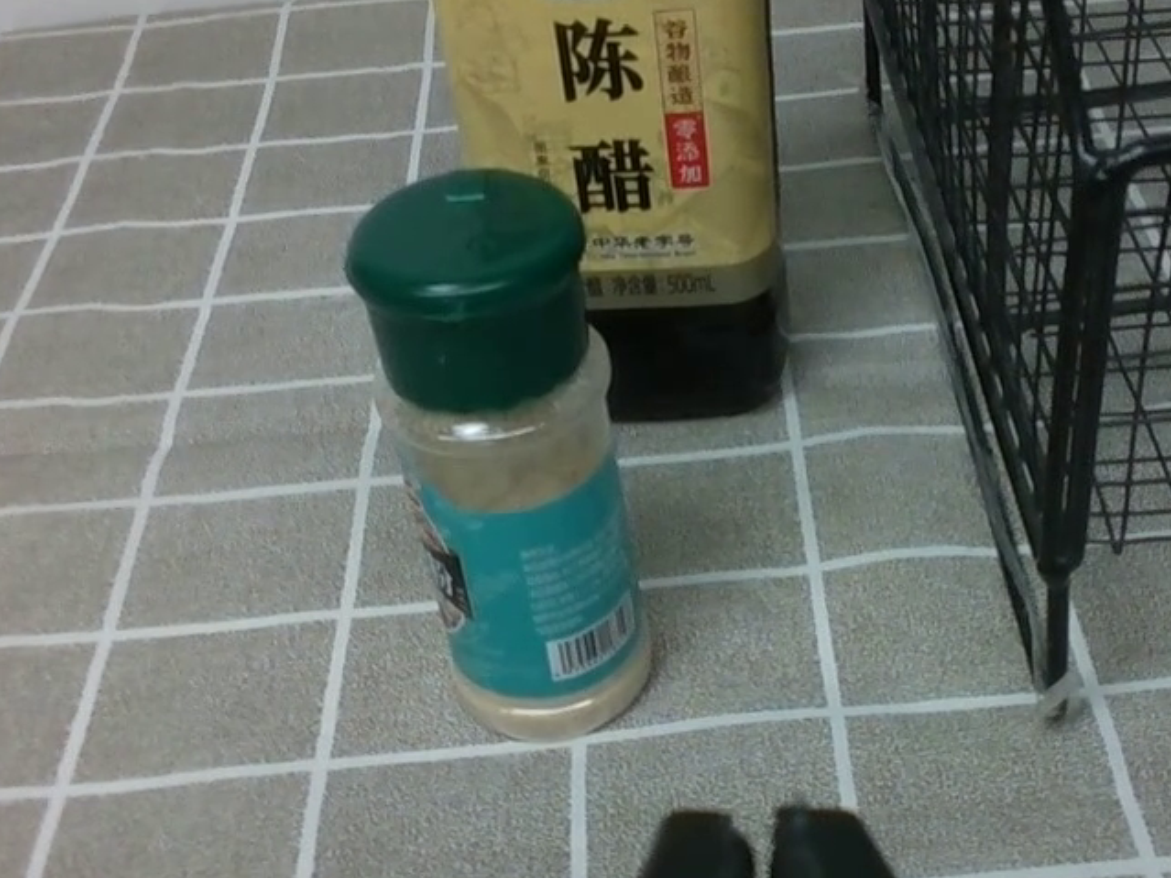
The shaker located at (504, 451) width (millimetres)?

34

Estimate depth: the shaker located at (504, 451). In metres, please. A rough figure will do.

0.25

